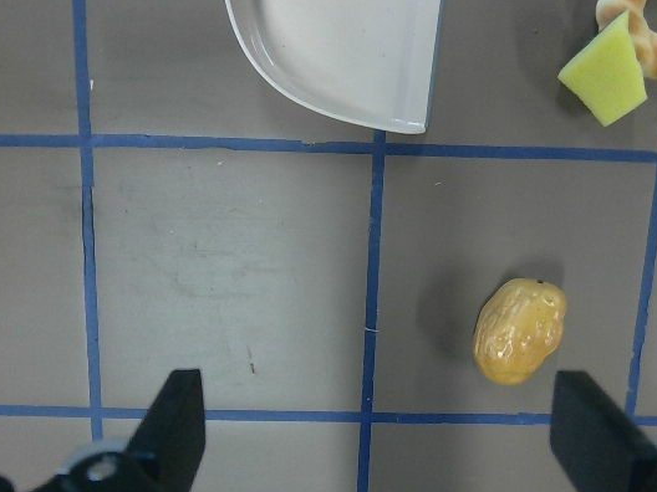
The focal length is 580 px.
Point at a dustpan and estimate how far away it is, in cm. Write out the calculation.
Location: (339, 31)
Endpoints: (240, 45), (434, 45)
Apparent size = 434 - 240 = 194 px
Actual size ≈ 15.5 cm
Distance = focal length × actual size / apparent size = 580 × 15.5 / 194 = 46.3 cm
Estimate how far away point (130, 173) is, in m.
0.469
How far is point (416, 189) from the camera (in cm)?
48.1
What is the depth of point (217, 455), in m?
0.496
